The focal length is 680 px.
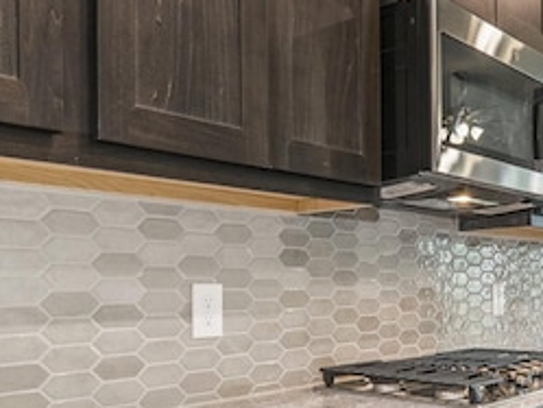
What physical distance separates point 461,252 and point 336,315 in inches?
26.5

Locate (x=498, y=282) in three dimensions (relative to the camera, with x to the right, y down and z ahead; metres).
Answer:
(0.87, 0.30, 2.49)

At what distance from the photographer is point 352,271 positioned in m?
1.94

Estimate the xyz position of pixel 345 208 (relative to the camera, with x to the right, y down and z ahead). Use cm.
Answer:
(19, 1, 173)

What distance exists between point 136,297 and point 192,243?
0.60 ft

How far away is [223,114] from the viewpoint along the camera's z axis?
130 cm

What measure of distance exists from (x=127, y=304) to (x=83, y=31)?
0.58m

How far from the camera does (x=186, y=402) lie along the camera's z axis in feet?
5.07

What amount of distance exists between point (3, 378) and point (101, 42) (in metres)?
0.62

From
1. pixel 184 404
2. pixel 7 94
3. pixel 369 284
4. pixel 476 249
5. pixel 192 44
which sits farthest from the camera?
pixel 476 249

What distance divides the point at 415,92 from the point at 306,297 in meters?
0.61

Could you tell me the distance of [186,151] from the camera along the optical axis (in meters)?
1.25

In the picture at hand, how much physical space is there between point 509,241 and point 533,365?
0.86 metres

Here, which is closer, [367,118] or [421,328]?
[367,118]

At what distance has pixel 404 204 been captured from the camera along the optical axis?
1.90m

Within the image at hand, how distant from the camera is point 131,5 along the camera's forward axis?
46.9 inches

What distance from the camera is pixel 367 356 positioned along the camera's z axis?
1.95 meters

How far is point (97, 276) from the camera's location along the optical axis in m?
1.45

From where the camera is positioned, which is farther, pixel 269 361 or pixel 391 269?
pixel 391 269

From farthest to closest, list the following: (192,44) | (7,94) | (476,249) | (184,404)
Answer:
(476,249) > (184,404) > (192,44) > (7,94)

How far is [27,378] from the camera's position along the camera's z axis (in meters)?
1.34

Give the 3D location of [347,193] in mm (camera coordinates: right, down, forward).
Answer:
(177, -23, 1544)
